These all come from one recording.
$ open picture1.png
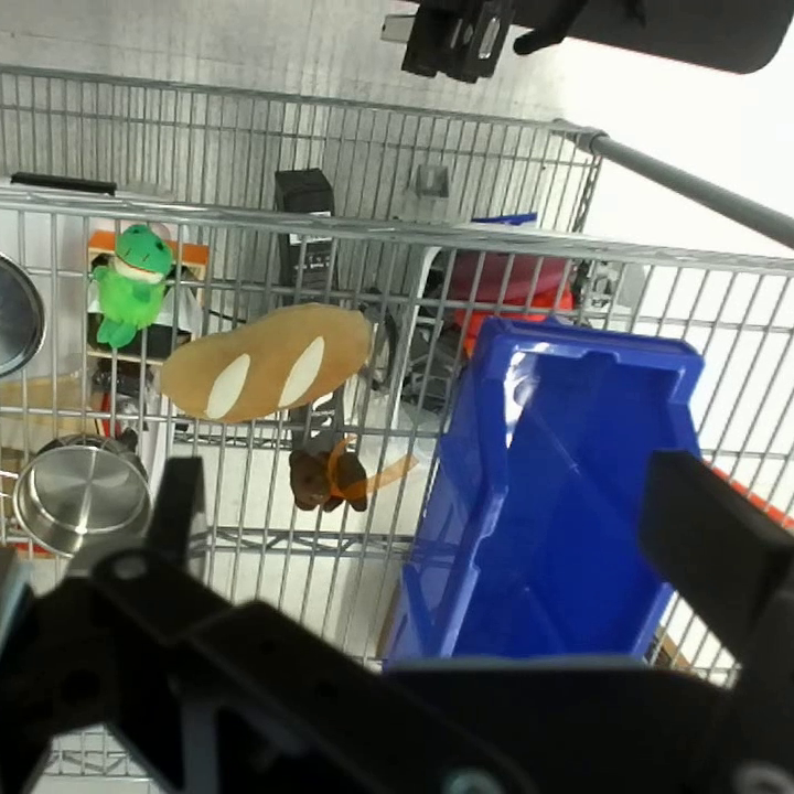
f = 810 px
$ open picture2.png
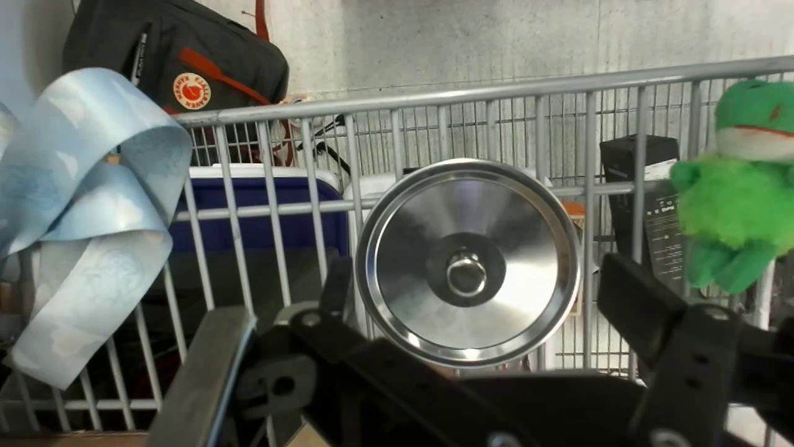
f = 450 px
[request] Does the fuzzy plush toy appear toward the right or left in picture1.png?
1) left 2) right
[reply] 1
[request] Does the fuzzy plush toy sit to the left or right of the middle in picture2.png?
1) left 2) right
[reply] 2
